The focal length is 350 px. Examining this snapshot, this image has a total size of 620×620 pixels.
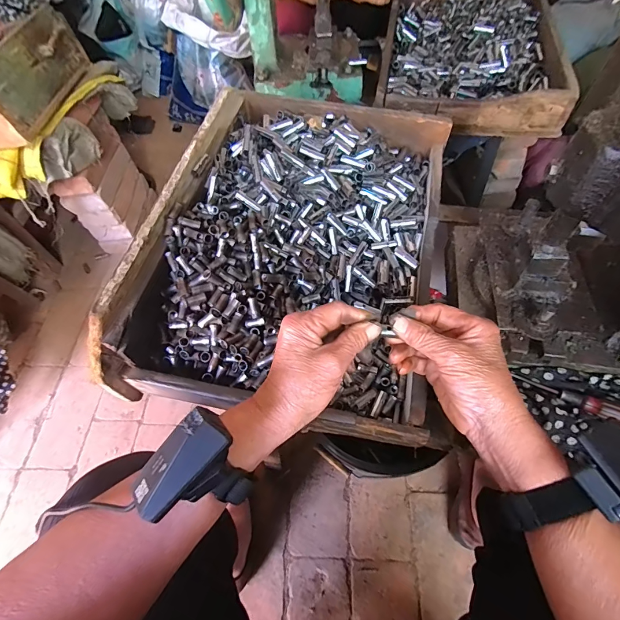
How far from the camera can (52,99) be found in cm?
76.0

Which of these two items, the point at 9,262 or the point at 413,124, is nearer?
the point at 413,124

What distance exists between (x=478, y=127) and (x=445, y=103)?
2.95 inches

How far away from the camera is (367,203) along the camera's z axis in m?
0.52

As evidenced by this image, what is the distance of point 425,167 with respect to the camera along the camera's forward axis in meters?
0.58

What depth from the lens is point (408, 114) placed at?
565 mm

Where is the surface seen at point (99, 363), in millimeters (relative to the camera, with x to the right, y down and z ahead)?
(-220, 56, 369)

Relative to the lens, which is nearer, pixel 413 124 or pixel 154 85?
pixel 413 124

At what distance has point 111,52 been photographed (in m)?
1.39

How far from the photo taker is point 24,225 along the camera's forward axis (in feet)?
3.15

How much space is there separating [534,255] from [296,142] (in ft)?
1.14

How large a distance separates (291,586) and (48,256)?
1.09 m

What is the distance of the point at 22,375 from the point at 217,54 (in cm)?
118.6

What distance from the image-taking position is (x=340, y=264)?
1.638 ft

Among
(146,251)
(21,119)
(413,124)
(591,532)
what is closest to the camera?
(591,532)

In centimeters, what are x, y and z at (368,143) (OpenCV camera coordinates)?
(9.1, -26.2, 55.8)

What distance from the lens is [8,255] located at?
91.7cm

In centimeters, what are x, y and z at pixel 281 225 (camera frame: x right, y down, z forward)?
(-3.9, -11.5, 48.4)

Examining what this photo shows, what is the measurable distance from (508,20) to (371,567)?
1.11 metres

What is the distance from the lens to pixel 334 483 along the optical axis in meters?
0.74

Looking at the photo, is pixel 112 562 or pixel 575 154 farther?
pixel 575 154

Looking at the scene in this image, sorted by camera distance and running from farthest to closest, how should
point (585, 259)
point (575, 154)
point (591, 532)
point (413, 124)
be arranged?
point (413, 124)
point (585, 259)
point (575, 154)
point (591, 532)

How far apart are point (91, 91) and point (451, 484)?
121.1 centimetres
